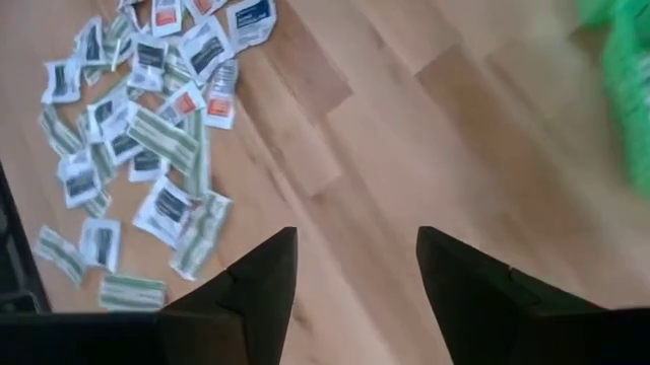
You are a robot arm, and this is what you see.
<question>Which way should a virtual pan shift the view, right or left, so that the green-and-white bandage strip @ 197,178 drifts toward the centre?</question>
<answer>left</answer>
<question>Because of the green-and-white strip packet @ 53,248, which side of the frame is the risky lane, left or right?</question>
<answer>left</answer>
<question>To shift the view from the green-and-white strip packet @ 53,248 toward the green-and-white bandage strip, should the camera pan right or left?</question>
<answer>right</answer>
